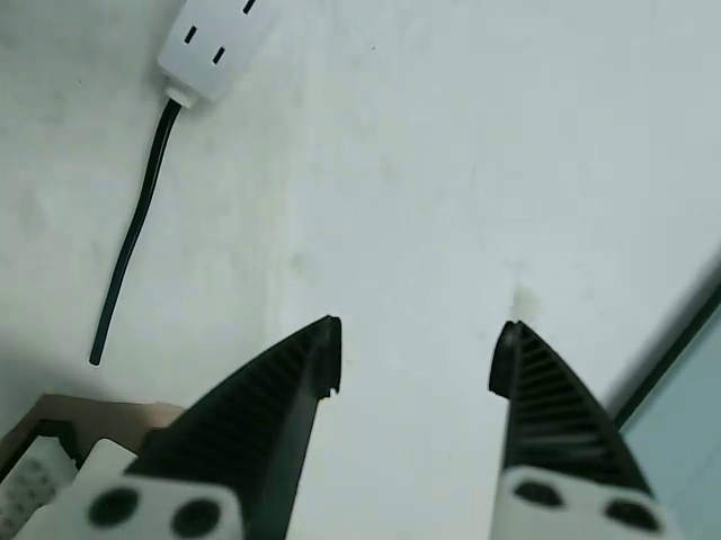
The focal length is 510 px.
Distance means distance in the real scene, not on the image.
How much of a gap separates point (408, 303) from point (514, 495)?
18.1 cm

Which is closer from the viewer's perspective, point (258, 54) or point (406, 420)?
point (258, 54)

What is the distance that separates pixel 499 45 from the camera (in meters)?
0.226

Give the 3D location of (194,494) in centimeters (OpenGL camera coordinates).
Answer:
(-2.3, -3.4, -7.5)

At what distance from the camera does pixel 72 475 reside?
257 mm

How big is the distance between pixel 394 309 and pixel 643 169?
13.8cm

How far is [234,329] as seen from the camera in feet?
0.828

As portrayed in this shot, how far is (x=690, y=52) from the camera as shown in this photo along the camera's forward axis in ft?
0.768

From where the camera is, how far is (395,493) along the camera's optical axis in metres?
0.291

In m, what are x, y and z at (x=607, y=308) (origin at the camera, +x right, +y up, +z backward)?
(0.132, -0.024, -0.268)

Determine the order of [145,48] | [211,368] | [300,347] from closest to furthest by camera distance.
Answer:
[300,347] → [145,48] → [211,368]

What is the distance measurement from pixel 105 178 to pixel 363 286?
126 mm

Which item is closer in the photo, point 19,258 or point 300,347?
point 300,347

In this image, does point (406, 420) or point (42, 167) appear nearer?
point (42, 167)

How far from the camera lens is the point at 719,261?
265 millimetres

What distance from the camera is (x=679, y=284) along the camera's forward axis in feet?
0.877

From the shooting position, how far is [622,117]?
24.0cm

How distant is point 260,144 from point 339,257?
0.209 ft

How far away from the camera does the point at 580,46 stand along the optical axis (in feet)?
0.751

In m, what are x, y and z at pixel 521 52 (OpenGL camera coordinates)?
(0.074, 0.093, -0.227)

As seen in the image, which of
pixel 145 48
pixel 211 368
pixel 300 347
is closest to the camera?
pixel 300 347

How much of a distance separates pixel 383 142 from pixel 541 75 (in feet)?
0.251

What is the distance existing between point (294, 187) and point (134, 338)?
0.352 feet
